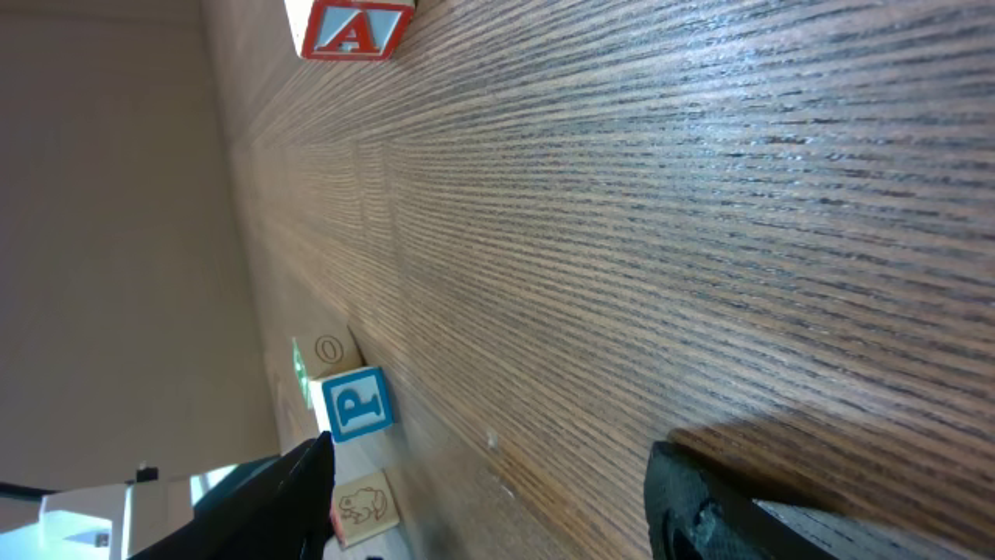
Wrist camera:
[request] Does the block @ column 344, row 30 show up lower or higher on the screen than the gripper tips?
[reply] higher
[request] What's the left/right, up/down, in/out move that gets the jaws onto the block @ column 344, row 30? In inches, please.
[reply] 1.7 to the left, then 3.0 up, then 3.6 forward
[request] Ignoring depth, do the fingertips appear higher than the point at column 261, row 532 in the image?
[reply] yes
